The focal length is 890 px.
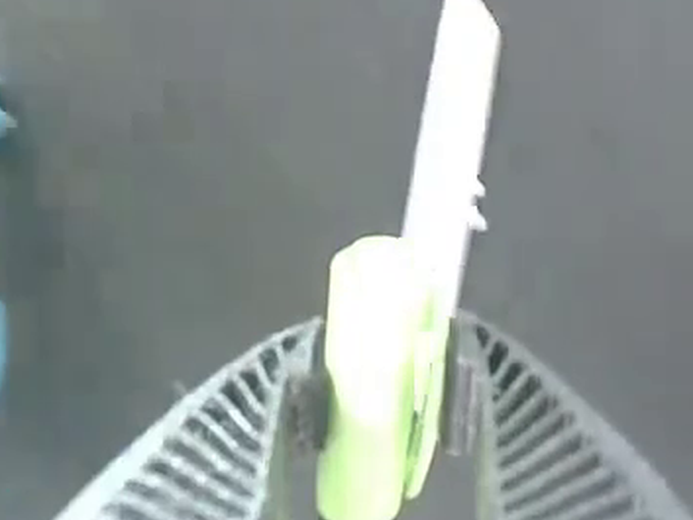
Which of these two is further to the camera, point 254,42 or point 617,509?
point 254,42

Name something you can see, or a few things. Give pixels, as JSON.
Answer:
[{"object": "stick", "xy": [450, 130]}]

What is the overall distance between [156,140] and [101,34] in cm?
4.5

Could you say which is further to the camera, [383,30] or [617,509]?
[383,30]

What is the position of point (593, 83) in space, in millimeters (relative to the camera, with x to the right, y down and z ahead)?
(89, -64, 313)

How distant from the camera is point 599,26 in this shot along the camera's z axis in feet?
1.044

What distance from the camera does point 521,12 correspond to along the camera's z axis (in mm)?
320

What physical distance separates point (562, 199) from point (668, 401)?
76 mm

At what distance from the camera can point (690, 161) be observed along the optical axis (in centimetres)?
30.5

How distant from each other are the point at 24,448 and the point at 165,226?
81mm

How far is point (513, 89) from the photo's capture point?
1.029 feet

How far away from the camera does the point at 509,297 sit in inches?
11.63

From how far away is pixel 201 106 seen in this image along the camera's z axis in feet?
1.035

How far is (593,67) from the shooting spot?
0.314 meters

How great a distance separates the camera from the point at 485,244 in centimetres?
30.0

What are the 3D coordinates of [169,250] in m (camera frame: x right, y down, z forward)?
(-0.058, -0.003, 0.303)

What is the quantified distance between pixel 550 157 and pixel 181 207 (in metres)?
0.128
